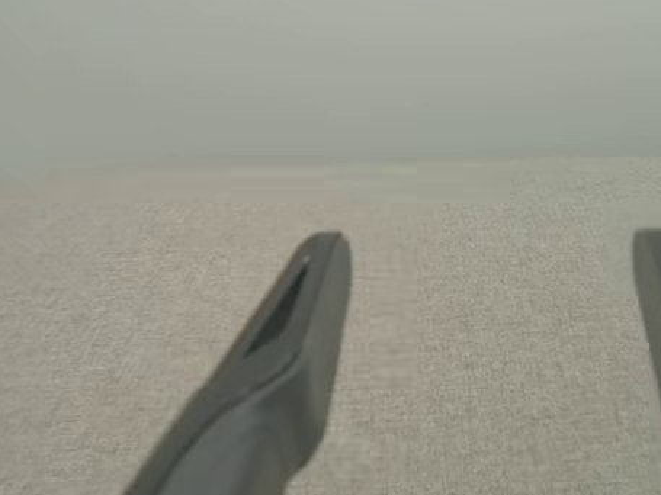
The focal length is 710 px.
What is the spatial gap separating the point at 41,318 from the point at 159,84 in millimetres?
444

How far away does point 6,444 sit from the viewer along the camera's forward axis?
0.28 meters

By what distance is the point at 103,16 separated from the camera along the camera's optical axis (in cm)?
70.7

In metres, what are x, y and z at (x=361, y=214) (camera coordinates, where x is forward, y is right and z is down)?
(0.381, 0.017, -0.018)

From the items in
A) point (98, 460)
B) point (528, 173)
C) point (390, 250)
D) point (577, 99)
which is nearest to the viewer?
point (98, 460)

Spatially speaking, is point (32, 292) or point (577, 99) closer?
point (32, 292)

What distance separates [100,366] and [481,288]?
15.4 cm

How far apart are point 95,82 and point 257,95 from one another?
6.00 inches

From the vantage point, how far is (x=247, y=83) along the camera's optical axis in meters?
0.72

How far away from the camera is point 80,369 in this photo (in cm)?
30.4

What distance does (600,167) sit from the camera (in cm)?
39.5

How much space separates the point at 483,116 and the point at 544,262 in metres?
0.42

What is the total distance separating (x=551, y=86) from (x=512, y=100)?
0.140 ft

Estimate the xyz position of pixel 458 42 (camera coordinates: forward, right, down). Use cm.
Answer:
(67.0, 12.2, -19.9)

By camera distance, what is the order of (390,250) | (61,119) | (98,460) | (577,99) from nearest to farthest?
1. (98,460)
2. (390,250)
3. (577,99)
4. (61,119)

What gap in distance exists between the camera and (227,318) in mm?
317

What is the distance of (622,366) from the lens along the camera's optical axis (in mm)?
255

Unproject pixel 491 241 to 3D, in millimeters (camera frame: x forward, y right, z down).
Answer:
(341, 78, -2)

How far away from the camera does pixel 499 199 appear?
0.38 m

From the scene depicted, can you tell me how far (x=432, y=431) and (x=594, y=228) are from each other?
5.92 inches

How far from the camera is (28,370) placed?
0.31m

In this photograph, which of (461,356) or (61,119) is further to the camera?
(61,119)

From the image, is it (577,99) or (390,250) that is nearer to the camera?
(390,250)
